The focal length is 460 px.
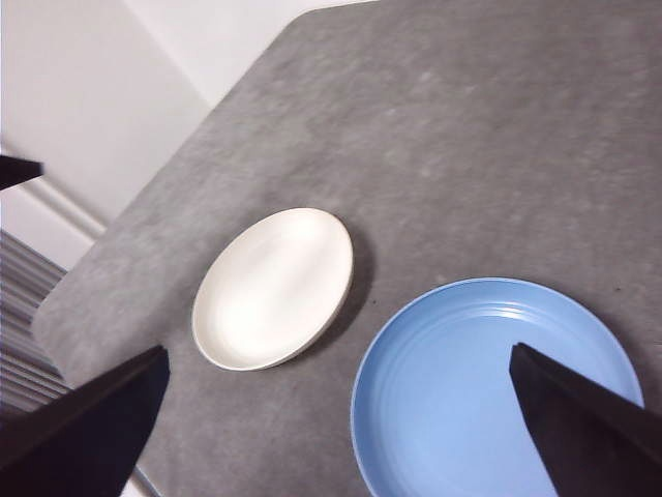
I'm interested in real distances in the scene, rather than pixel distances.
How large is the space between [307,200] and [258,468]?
1.035 ft

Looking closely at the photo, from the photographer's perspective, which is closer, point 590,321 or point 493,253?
point 590,321

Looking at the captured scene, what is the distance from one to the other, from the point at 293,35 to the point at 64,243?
0.895 m

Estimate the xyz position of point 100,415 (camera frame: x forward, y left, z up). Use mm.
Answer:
(94, 48, -34)

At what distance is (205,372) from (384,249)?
23.3 centimetres

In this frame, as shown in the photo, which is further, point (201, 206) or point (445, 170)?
point (201, 206)

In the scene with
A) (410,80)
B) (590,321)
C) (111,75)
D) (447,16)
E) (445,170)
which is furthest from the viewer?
(111,75)

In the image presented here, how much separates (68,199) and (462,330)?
126.4cm

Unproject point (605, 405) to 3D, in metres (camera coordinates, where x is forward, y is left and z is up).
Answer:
(0.088, -0.050, -0.030)

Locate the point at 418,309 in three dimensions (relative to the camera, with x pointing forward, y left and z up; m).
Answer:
(0.398, -0.068, -0.053)

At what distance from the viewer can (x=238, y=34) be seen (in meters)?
1.154

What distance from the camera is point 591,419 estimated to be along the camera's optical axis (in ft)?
0.290

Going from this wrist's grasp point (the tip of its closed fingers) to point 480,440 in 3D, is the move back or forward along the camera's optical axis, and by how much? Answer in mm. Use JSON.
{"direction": "forward", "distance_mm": 213}

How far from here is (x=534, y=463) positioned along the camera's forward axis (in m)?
0.312

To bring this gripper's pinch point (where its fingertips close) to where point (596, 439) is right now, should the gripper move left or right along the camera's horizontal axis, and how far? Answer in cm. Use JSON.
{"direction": "right", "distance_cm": 4.7}

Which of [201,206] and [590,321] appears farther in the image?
[201,206]

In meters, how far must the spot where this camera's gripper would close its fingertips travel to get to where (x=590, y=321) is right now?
0.272

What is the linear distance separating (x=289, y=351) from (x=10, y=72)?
1.131 m

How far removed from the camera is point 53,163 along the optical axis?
1246 millimetres

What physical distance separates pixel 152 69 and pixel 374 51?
90.7cm

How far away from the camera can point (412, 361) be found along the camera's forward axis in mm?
388

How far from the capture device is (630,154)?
41.7cm

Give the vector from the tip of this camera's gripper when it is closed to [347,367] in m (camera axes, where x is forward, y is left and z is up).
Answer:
(0.300, -0.006, -0.079)

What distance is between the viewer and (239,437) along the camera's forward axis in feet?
1.419

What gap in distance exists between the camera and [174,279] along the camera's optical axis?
62.5 centimetres

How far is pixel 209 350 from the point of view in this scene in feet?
1.569

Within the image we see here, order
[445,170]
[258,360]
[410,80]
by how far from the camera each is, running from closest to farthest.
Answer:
[258,360], [445,170], [410,80]
